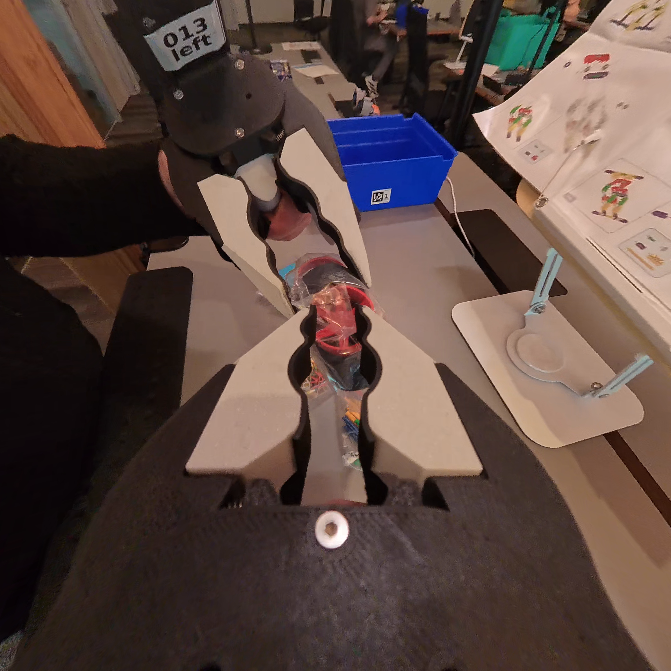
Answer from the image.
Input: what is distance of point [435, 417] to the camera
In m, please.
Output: The depth is 0.076 meters.
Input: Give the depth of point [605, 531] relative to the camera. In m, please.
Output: 0.283 meters.
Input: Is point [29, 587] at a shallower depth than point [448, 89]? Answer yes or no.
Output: yes
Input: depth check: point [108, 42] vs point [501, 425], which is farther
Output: Point [108, 42] is the farther one.
